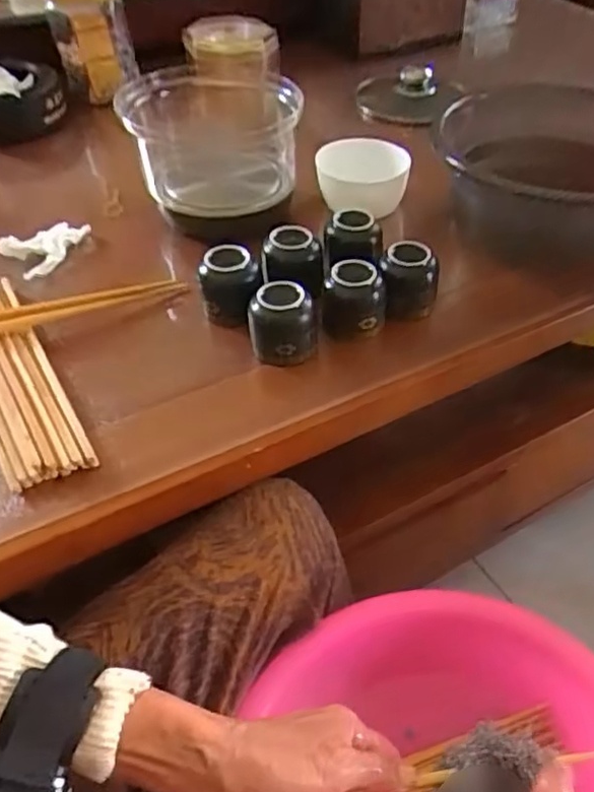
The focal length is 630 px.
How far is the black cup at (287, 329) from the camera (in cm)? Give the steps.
Endpoints: (282, 281), (282, 367)
Physical size ≈ 6.8 cm
Size in pixels = 367 - 281 = 86 px
Depth = focal length * physical size / size in pixels = 630 * 6.8 / 86 = 49.8 cm
